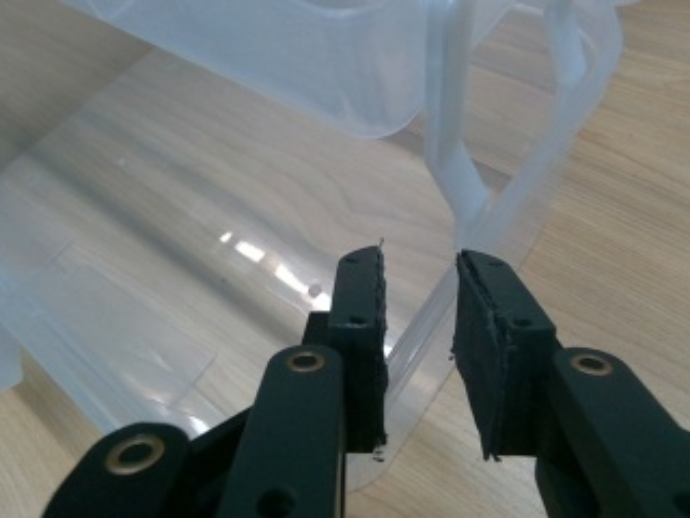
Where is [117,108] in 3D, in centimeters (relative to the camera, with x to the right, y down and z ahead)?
(-15.3, -10.2, 32.9)

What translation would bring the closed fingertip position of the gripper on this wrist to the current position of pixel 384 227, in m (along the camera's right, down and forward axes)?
(0.004, -0.022, 0.127)

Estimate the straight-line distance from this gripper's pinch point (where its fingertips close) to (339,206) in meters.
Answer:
0.144

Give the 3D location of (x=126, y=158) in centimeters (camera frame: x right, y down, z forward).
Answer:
(-13.6, -6.3, 30.2)

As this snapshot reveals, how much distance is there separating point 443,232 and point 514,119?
85 mm

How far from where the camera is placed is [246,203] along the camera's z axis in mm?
264

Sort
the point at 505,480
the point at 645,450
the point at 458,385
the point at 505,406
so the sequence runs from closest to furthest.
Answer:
the point at 645,450
the point at 505,406
the point at 505,480
the point at 458,385

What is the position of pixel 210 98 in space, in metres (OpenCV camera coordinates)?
(-0.088, -0.106, 0.316)

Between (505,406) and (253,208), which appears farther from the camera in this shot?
(253,208)

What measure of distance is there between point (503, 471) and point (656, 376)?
0.073 meters

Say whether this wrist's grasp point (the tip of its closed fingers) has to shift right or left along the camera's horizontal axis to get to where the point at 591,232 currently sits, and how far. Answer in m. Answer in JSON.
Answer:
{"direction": "right", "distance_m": 0.101}

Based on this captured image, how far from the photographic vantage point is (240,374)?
21.5cm

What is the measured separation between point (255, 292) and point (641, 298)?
0.178 metres

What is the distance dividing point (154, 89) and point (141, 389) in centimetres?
21.2

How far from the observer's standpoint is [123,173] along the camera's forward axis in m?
0.295

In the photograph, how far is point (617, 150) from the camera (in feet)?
0.770

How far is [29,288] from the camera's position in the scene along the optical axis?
0.265 meters

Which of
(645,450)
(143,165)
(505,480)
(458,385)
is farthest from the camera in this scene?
(143,165)

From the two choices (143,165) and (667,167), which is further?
(143,165)

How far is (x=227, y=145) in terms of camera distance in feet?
0.950

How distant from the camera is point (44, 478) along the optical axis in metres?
0.209

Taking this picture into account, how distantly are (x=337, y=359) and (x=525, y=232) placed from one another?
0.581ft

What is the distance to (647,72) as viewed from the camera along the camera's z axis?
10.09 inches

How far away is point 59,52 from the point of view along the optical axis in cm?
37.8

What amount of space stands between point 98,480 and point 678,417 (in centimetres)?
19.8

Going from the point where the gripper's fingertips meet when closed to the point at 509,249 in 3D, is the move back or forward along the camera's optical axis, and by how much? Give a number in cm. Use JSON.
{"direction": "forward", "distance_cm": 10.7}

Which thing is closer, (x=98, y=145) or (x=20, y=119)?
(x=98, y=145)
